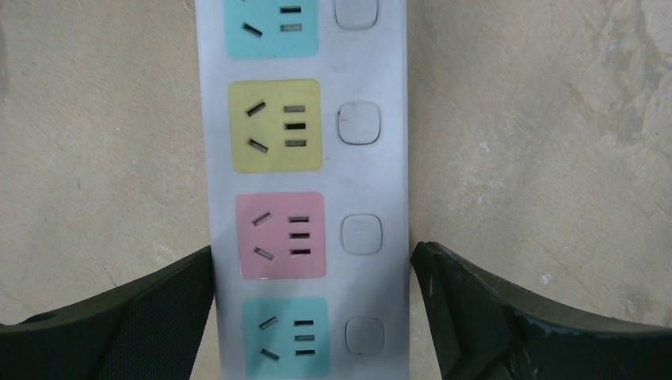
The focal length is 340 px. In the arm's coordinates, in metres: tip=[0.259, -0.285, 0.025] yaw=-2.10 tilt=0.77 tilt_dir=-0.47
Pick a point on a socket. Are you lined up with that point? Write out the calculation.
Socket: at (285, 322)
Going straight down, the gripper lands at: (323, 248)
Gap right in the picture ≈ -0.011 m
Gap up in the picture ≈ -0.024 m
Picture right, in the arm's axes = (cos(yaw), sin(yaw)) = (cos(-2.10), sin(-2.10)) = (-0.505, -0.863)
Picture up, in the arm's axes = (-sin(yaw), cos(yaw)) = (0.863, -0.505)
Move = gap right · picture right + gap up · picture up = -0.011 · (-0.505, -0.863) + (-0.024) · (0.863, -0.505) = (-0.015, 0.022) m
New position = tip + move = (0.259, -0.285) + (-0.015, 0.022) = (0.244, -0.263) m
Length of the move = √((-0.015)² + 0.022²) = 0.027 m
Lined up (within 0.02 m)? 0.027 ≥ 0.02, so no
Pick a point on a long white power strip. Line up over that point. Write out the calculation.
Long white power strip: at (304, 57)
Going straight down, the gripper lands at: (323, 248)
Gap right in the picture ≈ -0.004 m
Gap up in the picture ≈ 0.074 m
Picture right, in the arm's axes = (cos(yaw), sin(yaw)) = (cos(-2.10), sin(-2.10)) = (-0.505, -0.863)
Picture up, in the arm's axes = (-sin(yaw), cos(yaw)) = (0.863, -0.505)
Move = gap right · picture right + gap up · picture up = -0.004 · (-0.505, -0.863) + 0.074 · (0.863, -0.505) = (0.066, -0.034) m
New position = tip + move = (0.259, -0.285) + (0.066, -0.034) = (0.325, -0.319) m
Length of the move = √(0.066² + (-0.034)²) = 0.074 m
Lined up already (within 0.02 m)? 0.074 ≥ 0.02, so no
